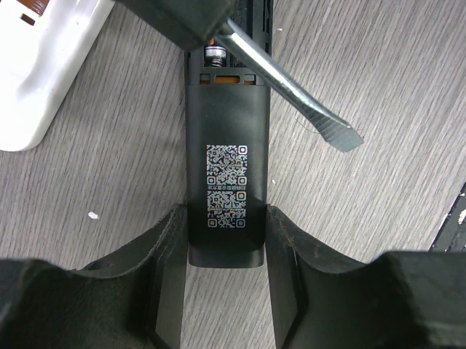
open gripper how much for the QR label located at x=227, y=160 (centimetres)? around 2 cm
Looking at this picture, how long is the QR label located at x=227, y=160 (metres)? around 0.04 m
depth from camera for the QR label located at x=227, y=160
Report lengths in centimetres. around 13 cm
